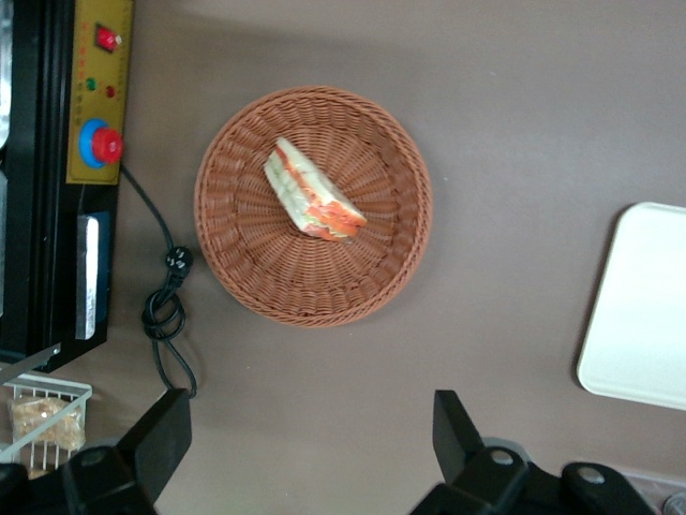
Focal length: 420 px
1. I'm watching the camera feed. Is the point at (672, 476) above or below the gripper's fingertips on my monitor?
The point at (672, 476) appears below the gripper's fingertips in the frame.
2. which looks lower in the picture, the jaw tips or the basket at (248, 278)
The jaw tips are lower in the picture.
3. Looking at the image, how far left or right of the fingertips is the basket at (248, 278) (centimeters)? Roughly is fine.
11 cm left, approximately.
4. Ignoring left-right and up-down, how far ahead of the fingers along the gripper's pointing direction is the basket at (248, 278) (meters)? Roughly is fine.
The basket at (248, 278): 0.38 m.
